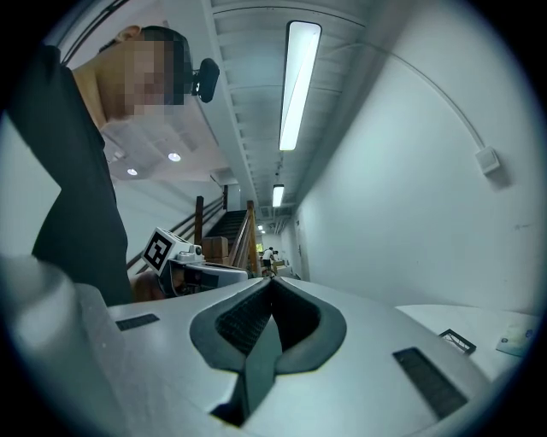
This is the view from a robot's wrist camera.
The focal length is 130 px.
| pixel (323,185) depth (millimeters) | 1745 |
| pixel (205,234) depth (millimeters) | 3030 |
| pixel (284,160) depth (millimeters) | 2013 |
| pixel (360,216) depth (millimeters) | 1030 |
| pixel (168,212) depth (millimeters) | 1925 |
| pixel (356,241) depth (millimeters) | 1099 |
